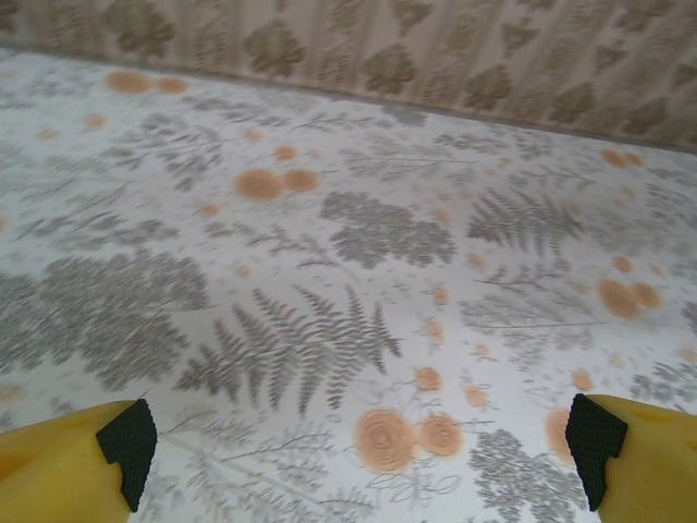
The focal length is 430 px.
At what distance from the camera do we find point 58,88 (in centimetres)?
39.1

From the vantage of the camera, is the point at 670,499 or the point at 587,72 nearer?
the point at 670,499

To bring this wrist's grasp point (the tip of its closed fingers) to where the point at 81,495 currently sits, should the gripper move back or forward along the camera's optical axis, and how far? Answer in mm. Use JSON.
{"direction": "back", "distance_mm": 22}

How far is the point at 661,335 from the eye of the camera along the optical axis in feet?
1.328

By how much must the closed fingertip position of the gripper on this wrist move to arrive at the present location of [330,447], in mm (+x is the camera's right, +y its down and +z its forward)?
(-15, 82, 173)

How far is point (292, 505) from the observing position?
0.797 ft

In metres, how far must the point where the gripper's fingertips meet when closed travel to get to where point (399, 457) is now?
0.205

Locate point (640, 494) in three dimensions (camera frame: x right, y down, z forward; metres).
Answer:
(0.049, 0.040, 0.072)

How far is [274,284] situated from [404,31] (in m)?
0.347

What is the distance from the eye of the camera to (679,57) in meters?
0.567

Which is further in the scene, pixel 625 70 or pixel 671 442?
pixel 625 70

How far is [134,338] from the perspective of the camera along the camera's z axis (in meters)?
0.275

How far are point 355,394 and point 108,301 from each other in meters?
0.180

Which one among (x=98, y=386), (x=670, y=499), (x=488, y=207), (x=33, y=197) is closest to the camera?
(x=670, y=499)

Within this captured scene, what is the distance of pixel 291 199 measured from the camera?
1.258 ft

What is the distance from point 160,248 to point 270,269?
0.274 ft

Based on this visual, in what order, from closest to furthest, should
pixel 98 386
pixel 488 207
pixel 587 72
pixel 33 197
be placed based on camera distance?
pixel 98 386 < pixel 33 197 < pixel 488 207 < pixel 587 72

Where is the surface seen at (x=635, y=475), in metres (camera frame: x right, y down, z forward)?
(0.049, 0.037, 0.073)

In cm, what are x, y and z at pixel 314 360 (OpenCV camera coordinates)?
(-2.7, 6.9, 29.9)

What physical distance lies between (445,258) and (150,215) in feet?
0.834

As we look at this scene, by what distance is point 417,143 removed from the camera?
48.6 cm

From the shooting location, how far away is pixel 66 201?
0.323 meters

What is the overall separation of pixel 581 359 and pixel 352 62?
406 millimetres

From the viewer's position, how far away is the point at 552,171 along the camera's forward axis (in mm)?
526

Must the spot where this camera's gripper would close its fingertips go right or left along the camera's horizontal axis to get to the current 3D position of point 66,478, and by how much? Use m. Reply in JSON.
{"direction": "left", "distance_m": 0.048}

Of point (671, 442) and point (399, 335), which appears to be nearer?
point (671, 442)

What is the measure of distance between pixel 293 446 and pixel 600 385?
0.850 feet
